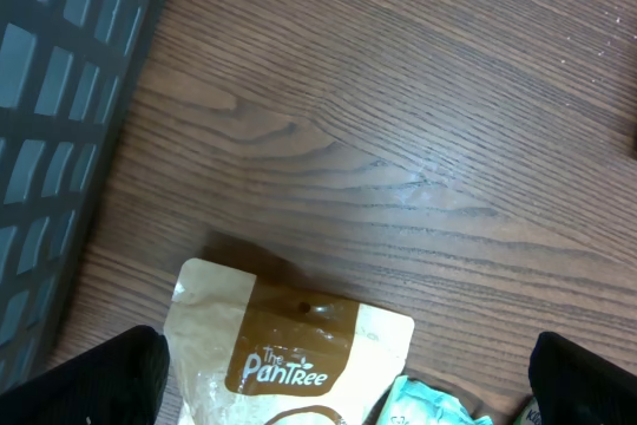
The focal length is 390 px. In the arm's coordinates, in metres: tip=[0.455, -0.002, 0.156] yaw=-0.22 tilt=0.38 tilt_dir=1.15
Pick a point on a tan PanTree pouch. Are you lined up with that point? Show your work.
Tan PanTree pouch: pixel (289, 354)
Spot straight below the gripper: (323, 244)
Error right in the picture: about -0.021 m
Error up in the picture: about -0.060 m
Picture right, in the arm's axes = (cos(yaw), sin(yaw)) = (cos(-0.22), sin(-0.22)) = (0.976, -0.218)
Picture up, in the arm's axes = (-sin(yaw), cos(yaw)) = (0.218, 0.976)
Move = error right * picture right + error up * picture up = -0.021 * (0.976, -0.218) + (-0.060) * (0.218, 0.976) = (-0.034, -0.054) m
New position = tip + move = (0.455, -0.002) + (-0.034, -0.054) = (0.421, -0.056) m
Length of the move = sqrt((-0.034)^2 + (-0.054)^2) = 0.064 m
Lined up (within 0.02 m)? 0.064 >= 0.02, so no
